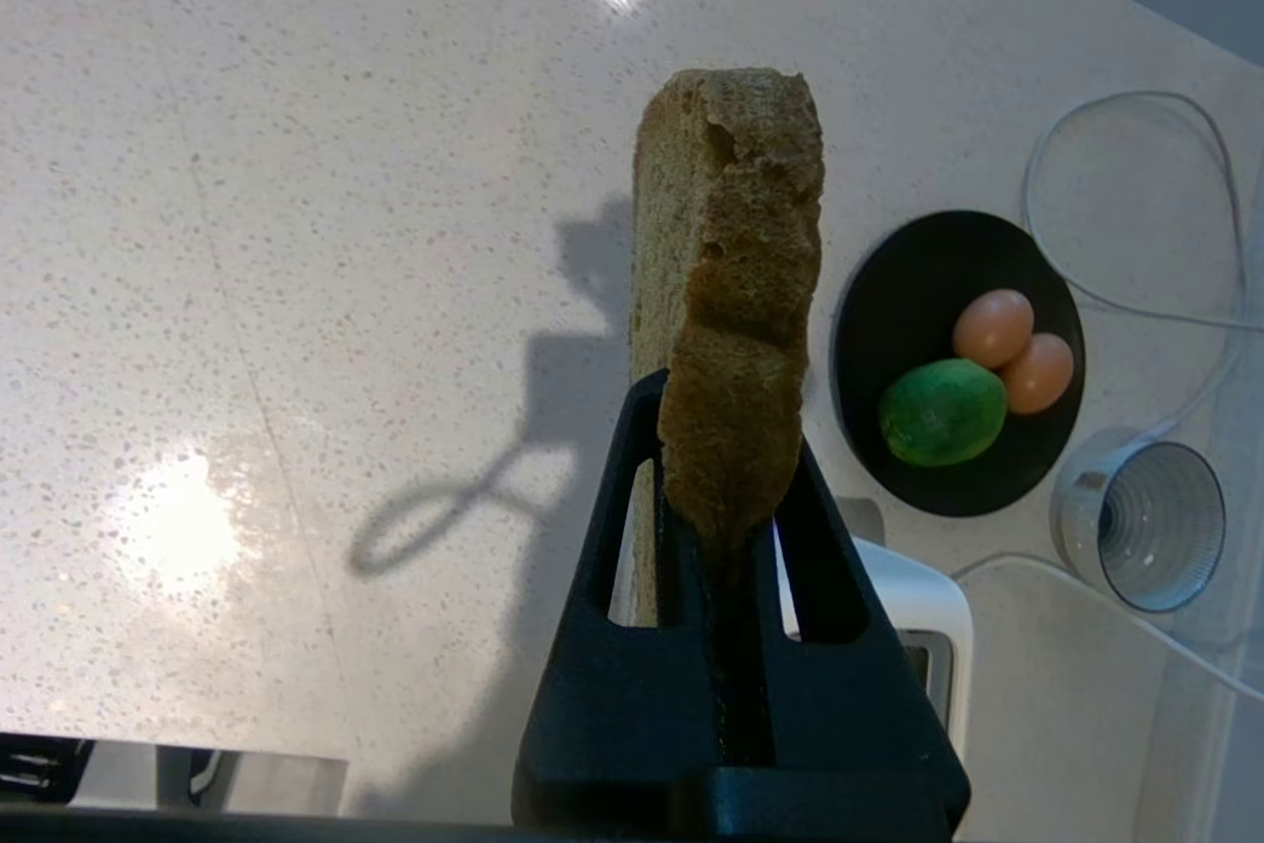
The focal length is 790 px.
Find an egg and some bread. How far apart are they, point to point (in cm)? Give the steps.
Egg: pixel (992, 330), depth ≈ 49.0 cm
Bread: pixel (728, 140), depth ≈ 9.0 cm
Gap in the image plane ≈ 21.7 cm
Depth gap = 49.0 - 9.0 = 40.0 cm
Distance = √(gap in the image plane² + depth gap²) = √(21.7² + 40.0²) = 45.5 cm
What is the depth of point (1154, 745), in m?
0.616
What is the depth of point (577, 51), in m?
0.445
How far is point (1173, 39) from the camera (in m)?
0.584
